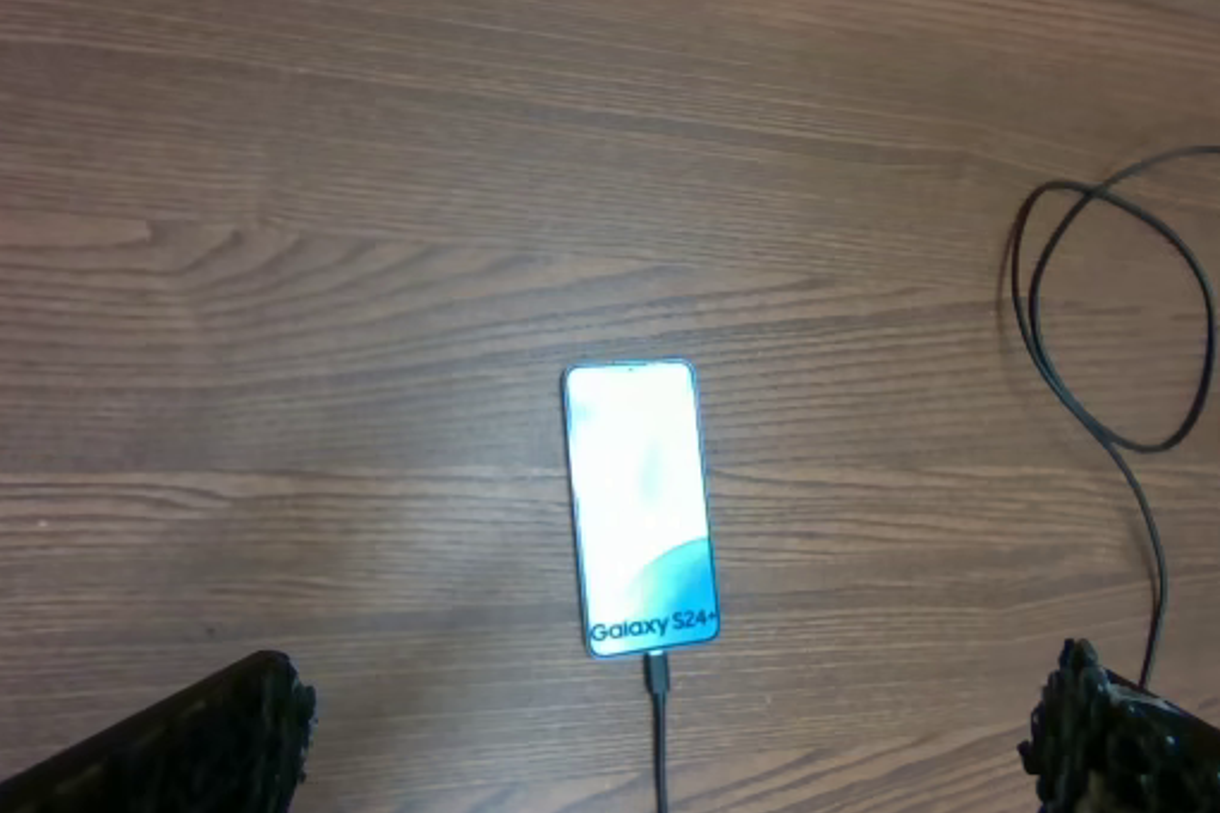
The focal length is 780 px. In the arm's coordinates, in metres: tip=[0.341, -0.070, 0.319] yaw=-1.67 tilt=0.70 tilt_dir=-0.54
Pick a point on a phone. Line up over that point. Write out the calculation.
Phone: at (630, 398)
Where the gripper would land: (468, 583)
Error right in the picture ≈ 0.081 m
Error up in the picture ≈ 0.102 m
Picture right, in the arm's axes = (cos(yaw), sin(yaw)) = (cos(-1.67), sin(-1.67)) = (-0.099, -0.995)
Picture up, in the arm's axes = (-sin(yaw), cos(yaw)) = (0.995, -0.099)
Move = error right * picture right + error up * picture up = 0.081 * (-0.099, -0.995) + 0.102 * (0.995, -0.099) = (0.093, -0.091) m
Target = tip + move = (0.341, -0.070) + (0.093, -0.091) = (0.434, -0.161) m
Length of the move = sqrt(0.093^2 + (-0.091)^2) = 0.130 m
Already lined up (within 0.02 m)? 0.130 >= 0.02, so no
